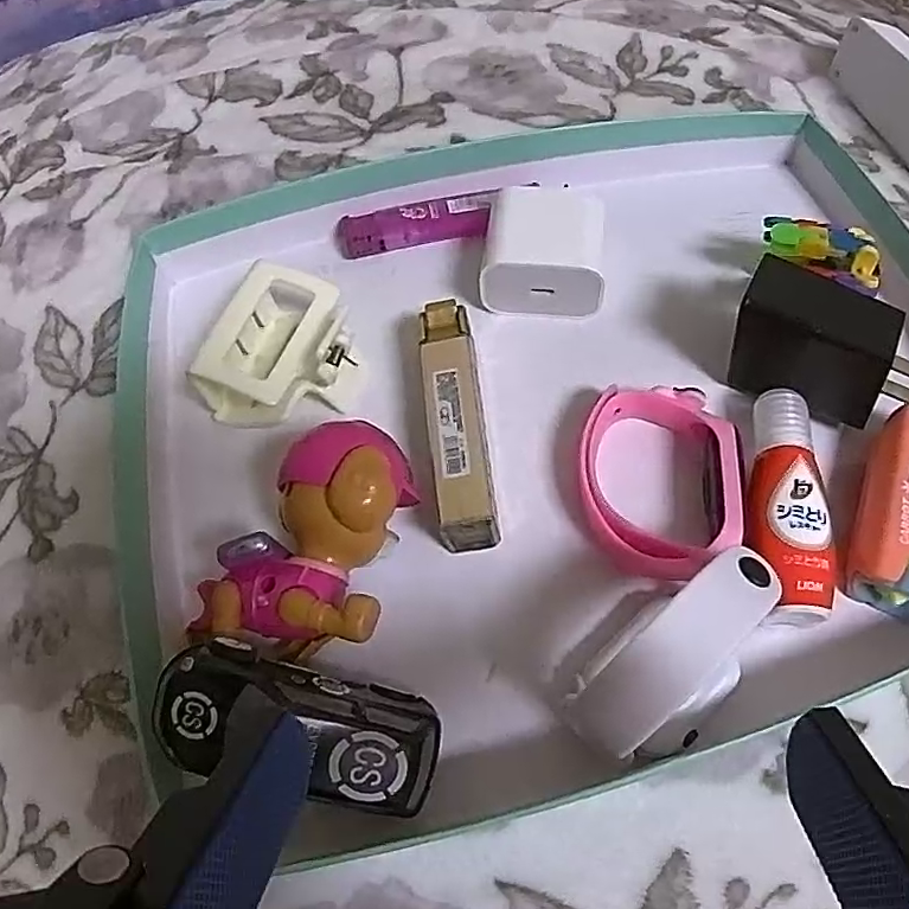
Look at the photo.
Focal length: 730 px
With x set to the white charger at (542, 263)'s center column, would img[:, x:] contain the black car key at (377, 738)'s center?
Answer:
No
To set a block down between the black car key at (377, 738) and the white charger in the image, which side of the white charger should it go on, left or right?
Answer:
Left
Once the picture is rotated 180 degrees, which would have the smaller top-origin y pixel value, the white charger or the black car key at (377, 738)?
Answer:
The black car key
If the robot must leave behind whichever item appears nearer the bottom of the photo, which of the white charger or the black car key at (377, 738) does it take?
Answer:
The white charger
